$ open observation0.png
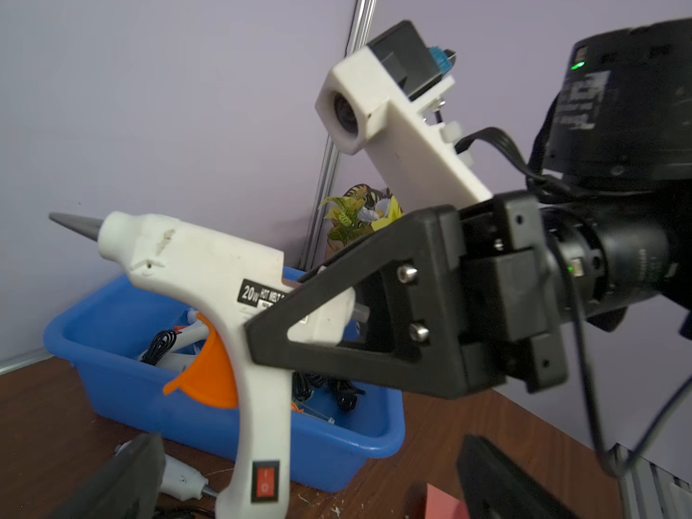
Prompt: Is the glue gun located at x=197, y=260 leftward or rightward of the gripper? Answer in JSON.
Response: {"estimate": "left"}

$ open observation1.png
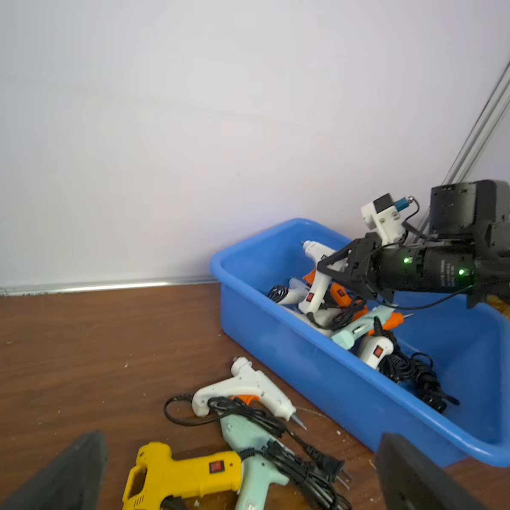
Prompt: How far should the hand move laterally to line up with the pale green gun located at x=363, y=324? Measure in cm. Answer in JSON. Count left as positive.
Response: {"left_cm": -18.9}

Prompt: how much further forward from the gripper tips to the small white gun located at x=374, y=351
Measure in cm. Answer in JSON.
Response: {"estimate_cm": 24.0}

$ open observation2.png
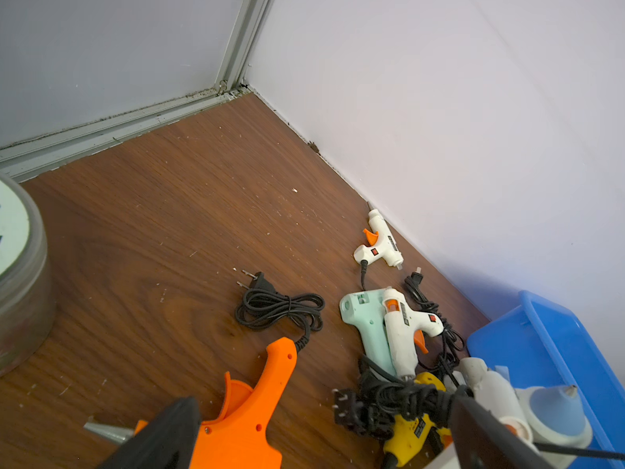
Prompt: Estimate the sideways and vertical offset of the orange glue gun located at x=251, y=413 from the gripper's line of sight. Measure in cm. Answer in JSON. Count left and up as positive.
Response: {"left_cm": 5.1, "up_cm": -10.4}

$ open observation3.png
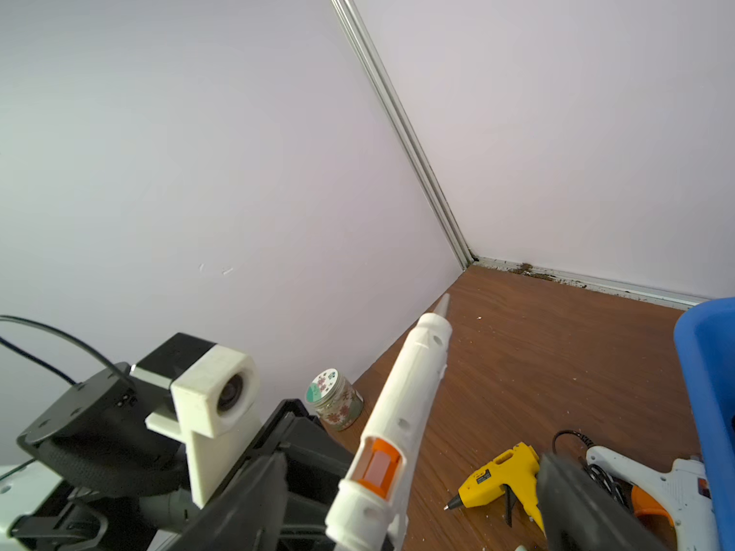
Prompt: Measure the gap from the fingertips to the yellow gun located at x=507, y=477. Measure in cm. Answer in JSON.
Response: {"estimate_cm": 37.3}

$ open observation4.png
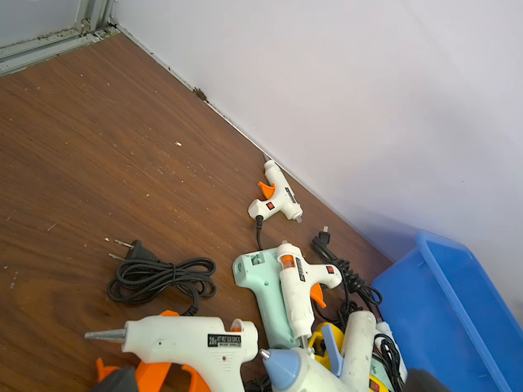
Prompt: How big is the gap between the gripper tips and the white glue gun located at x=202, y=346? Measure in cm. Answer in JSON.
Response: {"estimate_cm": 12.6}

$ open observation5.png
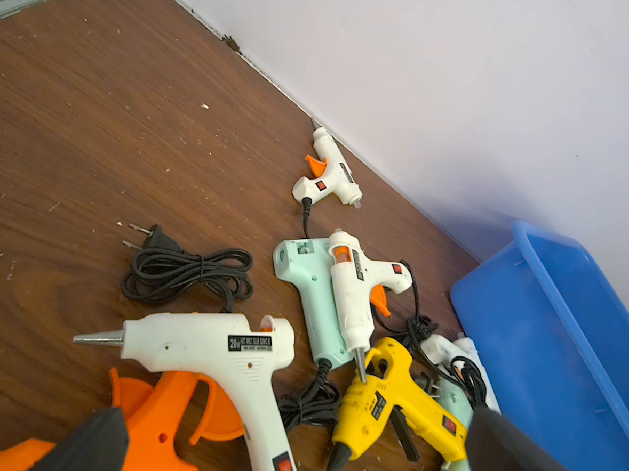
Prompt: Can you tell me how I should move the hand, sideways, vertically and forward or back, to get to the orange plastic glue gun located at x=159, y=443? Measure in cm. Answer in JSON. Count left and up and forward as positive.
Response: {"left_cm": 7.0, "up_cm": -10.3, "forward_cm": 5.8}

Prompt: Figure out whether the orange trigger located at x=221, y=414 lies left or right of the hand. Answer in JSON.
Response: {"estimate": "left"}

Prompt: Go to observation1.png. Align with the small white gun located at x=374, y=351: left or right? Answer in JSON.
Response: {"estimate": "right"}

